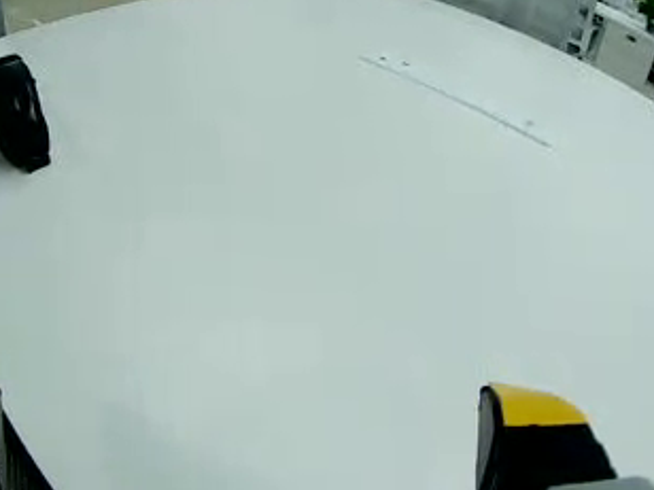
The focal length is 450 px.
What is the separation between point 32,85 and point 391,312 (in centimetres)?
34.0

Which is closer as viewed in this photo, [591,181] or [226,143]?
[226,143]

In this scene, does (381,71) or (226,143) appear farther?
(381,71)

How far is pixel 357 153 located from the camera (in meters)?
0.423

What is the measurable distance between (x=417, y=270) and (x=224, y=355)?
151mm

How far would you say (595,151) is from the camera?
54.4cm

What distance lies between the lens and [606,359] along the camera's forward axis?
0.288 m

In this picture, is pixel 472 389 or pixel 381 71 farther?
pixel 381 71

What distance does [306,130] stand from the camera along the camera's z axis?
1.436 ft

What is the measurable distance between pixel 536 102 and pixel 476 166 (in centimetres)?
27.8

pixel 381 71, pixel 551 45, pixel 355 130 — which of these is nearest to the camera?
pixel 355 130

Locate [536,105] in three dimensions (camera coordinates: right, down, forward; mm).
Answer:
(330, -199, 615)

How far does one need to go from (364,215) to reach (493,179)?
0.541ft

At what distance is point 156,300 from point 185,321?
0.082 ft

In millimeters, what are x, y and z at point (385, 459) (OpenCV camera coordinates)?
(35, 114, 219)

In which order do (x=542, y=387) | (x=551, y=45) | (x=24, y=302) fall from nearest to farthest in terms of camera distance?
(x=24, y=302) → (x=542, y=387) → (x=551, y=45)

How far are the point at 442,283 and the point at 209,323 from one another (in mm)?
165

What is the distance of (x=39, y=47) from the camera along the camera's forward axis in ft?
1.657

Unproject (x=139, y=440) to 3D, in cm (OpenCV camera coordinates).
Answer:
(-8.9, 10.2, 19.8)

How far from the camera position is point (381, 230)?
0.349 meters

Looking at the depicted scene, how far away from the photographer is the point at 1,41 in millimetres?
513

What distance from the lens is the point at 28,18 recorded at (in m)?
2.441

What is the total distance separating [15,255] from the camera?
0.842 feet
